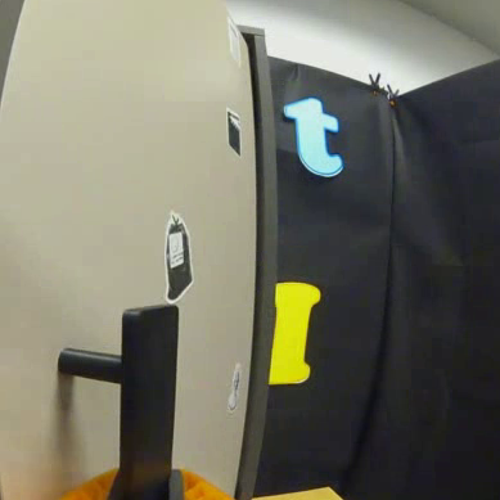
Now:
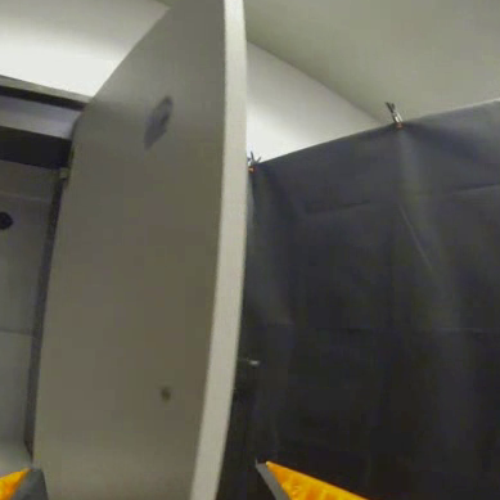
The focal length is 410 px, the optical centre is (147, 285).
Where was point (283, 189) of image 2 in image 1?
[430, 120]
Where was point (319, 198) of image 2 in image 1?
[474, 128]
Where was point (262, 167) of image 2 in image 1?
[403, 100]
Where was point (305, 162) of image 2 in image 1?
[449, 92]
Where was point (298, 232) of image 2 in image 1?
[459, 166]
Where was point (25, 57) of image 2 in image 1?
hidden
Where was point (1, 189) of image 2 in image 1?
hidden
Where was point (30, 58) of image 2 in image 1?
hidden
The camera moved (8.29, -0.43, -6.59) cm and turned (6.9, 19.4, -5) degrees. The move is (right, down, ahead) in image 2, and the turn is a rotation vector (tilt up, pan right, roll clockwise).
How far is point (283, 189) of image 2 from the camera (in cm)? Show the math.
In image 1: (430, 120)
Lens distortion: too large to triangulate
Depth ≈ 129.5 cm
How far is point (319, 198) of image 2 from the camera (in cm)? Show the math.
In image 1: (474, 128)
Lens distortion: too large to triangulate
Depth ≈ 116.1 cm
